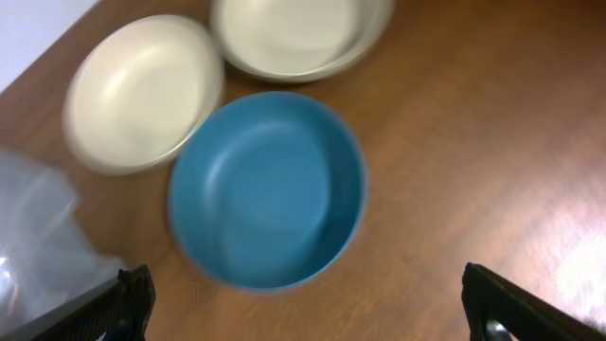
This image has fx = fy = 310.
the point at (112,61)/the point at (218,238) farther from lens	point at (112,61)
farther one between the point at (387,73) and the point at (374,292)	point at (387,73)
the point at (418,170) depth estimate (m)	0.33
the point at (479,86) depth from viewpoint (m)	0.34
the point at (323,141) distance from viewpoint (m)	0.35
